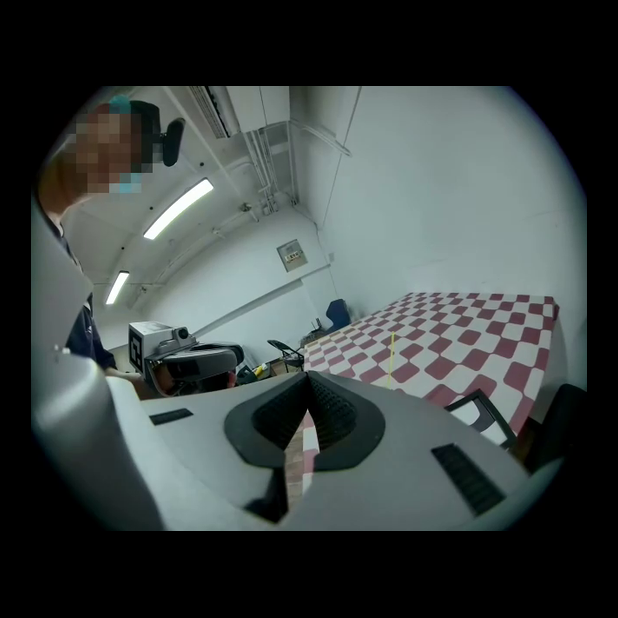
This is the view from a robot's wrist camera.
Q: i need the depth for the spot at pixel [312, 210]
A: 2.17 metres
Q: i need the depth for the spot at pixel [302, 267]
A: 2.62 metres
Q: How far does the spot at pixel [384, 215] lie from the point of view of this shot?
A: 0.83 metres
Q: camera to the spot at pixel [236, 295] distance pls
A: 2.62 metres
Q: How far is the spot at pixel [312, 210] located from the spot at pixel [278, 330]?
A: 2.56 metres
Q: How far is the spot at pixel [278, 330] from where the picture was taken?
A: 2.82 metres
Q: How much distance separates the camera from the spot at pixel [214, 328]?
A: 2.74 metres
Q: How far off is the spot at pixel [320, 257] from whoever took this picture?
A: 2.61 metres
